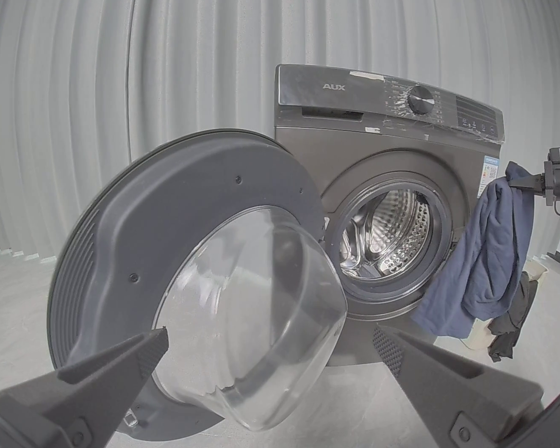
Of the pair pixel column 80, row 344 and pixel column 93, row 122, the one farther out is pixel column 93, row 122.
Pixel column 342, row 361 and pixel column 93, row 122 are 142 centimeters apart.
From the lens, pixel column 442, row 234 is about 49 centimeters away.
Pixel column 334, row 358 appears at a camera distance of 64 centimeters.
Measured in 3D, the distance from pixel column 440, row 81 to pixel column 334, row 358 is 135 centimeters.
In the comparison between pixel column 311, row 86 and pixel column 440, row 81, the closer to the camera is pixel column 311, row 86.
